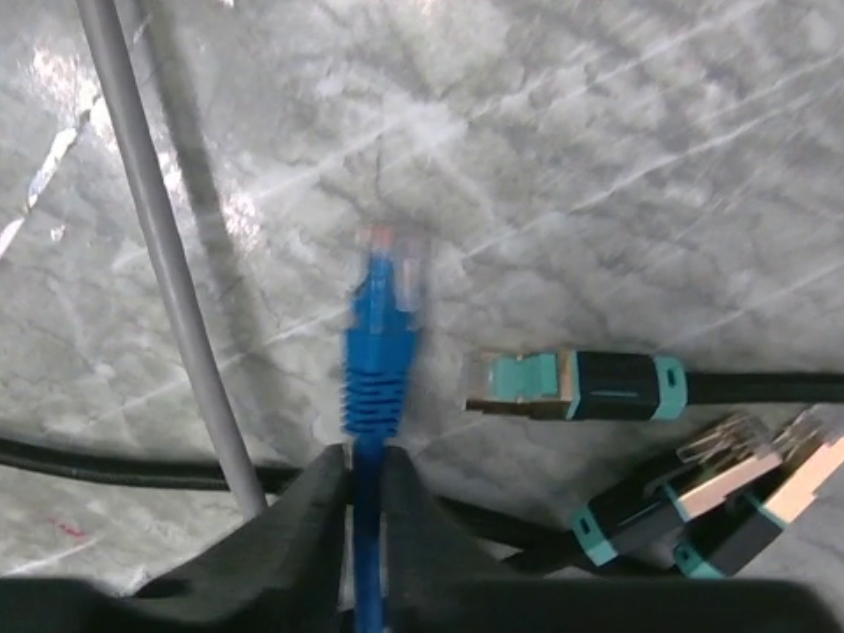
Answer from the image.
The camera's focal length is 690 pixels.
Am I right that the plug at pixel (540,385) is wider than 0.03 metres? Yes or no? No.
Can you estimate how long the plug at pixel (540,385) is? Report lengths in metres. 0.043 metres.
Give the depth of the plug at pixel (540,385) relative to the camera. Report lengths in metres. 0.136 metres.
